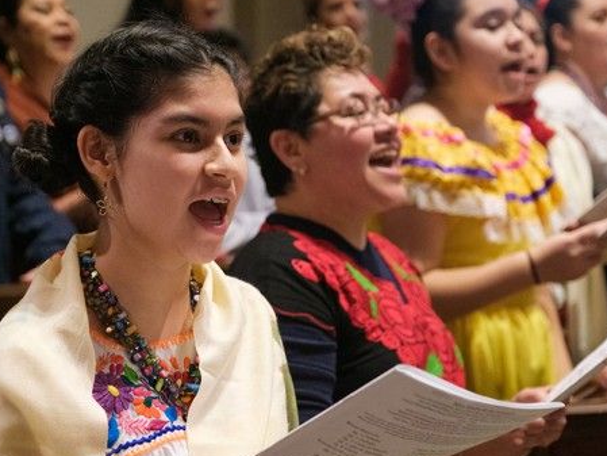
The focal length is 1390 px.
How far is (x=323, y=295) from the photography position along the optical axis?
2321 millimetres

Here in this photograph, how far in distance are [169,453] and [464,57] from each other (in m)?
1.65

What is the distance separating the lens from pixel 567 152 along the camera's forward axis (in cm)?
398

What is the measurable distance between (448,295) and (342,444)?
136cm

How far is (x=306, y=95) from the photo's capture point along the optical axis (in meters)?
2.51

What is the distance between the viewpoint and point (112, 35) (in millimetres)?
1807

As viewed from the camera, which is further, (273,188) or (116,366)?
(273,188)

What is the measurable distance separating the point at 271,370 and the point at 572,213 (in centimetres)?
183

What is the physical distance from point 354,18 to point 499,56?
1808 millimetres

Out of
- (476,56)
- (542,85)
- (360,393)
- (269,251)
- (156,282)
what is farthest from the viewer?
(542,85)

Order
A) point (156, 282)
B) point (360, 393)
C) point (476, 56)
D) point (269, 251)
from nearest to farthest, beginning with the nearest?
point (360, 393) < point (156, 282) < point (269, 251) < point (476, 56)

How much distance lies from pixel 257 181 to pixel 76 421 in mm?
2227

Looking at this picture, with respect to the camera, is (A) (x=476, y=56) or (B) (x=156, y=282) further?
(A) (x=476, y=56)

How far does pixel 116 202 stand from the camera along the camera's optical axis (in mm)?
1784

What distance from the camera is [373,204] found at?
2487mm

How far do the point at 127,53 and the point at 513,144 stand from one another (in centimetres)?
160

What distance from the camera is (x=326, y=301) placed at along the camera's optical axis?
91.5 inches

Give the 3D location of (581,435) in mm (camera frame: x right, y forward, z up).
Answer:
(529, 2655, -393)

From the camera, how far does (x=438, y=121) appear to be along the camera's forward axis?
120 inches

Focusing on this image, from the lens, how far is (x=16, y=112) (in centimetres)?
372

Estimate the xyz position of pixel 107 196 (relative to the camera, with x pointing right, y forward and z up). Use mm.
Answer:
(-255, 1799, 40)

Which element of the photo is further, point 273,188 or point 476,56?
point 476,56

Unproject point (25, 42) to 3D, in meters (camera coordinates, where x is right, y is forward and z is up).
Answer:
(-0.79, 3.91, 0.52)
